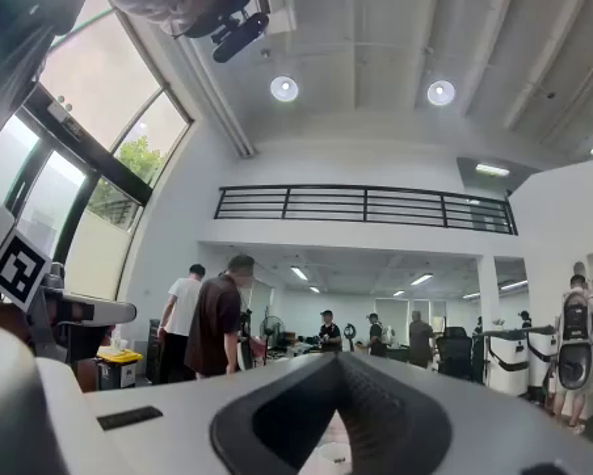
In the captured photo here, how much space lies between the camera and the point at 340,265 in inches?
169.77

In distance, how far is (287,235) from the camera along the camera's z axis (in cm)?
344.7

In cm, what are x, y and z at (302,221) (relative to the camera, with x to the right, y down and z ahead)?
(9.9, -28.8, 347.2)

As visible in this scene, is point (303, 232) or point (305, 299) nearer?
point (303, 232)

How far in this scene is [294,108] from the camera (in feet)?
15.97

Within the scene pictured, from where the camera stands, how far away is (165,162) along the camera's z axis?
344.2 cm

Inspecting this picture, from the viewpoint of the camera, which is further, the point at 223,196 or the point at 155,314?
the point at 223,196

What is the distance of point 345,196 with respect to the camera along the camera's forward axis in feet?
11.93

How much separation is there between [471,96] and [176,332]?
721.4 centimetres

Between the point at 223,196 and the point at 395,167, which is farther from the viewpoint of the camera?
the point at 223,196

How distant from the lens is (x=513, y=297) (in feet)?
11.85

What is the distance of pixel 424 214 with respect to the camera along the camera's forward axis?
3171mm

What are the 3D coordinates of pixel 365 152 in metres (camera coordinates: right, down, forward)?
(1.447, -1.895, 4.031)

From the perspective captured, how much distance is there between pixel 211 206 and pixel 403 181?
4062mm

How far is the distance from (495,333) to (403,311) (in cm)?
514.9

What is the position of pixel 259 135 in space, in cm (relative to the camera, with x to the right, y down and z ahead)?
(-103.1, -264.7, 501.2)

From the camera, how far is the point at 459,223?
2.98m

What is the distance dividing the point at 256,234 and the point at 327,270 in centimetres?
254.9

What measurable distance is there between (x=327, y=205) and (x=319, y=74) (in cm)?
321.0

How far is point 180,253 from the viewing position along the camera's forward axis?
11.584 ft

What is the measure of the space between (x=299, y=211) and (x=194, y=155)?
95.69 inches

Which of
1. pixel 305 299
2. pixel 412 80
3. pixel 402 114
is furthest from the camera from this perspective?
pixel 305 299

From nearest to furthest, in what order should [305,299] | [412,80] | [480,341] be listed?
[480,341]
[412,80]
[305,299]
